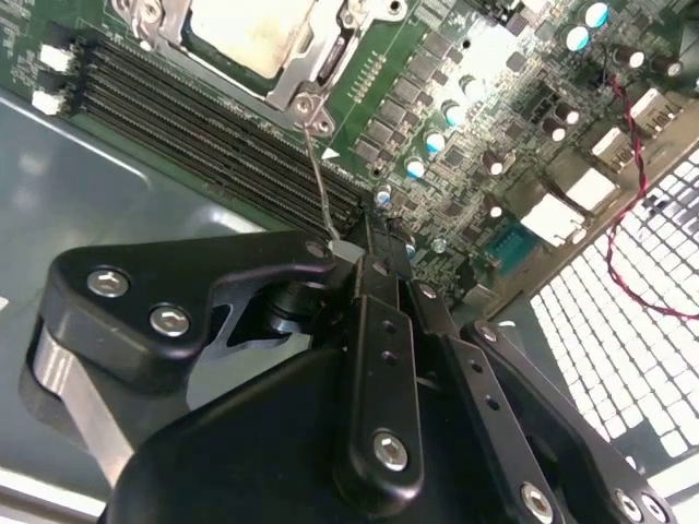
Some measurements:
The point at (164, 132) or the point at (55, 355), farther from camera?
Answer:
The point at (164, 132).
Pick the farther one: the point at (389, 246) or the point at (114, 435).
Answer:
The point at (389, 246).
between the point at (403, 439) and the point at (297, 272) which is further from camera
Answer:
The point at (297, 272).
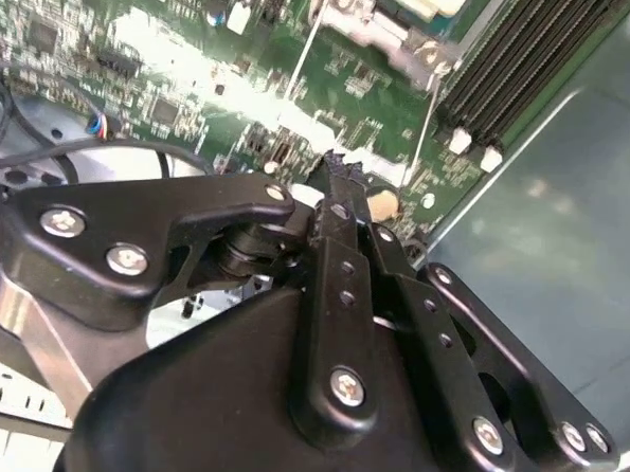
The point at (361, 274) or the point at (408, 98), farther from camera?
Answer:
The point at (408, 98).
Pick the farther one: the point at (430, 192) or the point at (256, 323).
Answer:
The point at (430, 192).
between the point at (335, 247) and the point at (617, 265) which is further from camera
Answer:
The point at (617, 265).
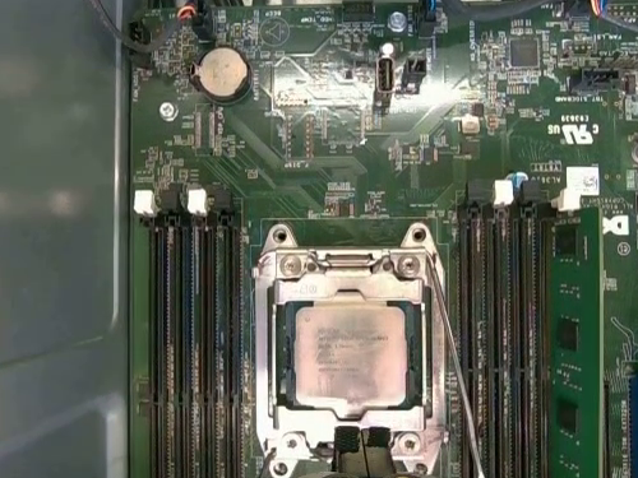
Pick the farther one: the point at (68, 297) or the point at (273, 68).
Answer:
The point at (273, 68).
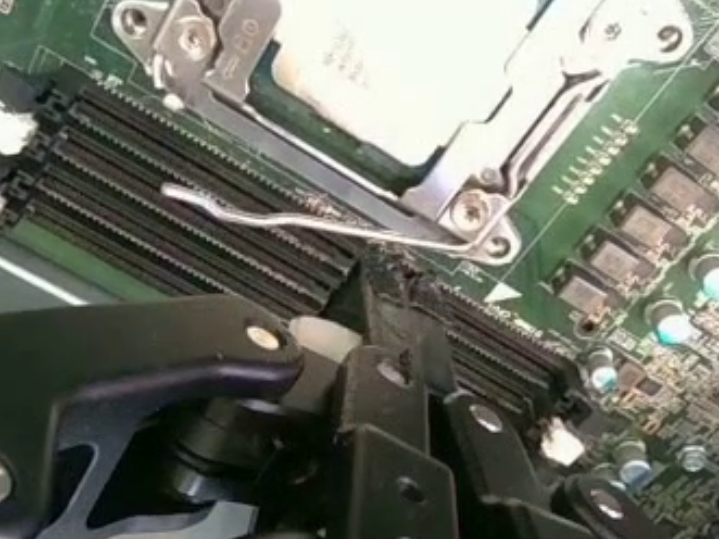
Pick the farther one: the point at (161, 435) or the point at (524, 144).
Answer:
The point at (524, 144).
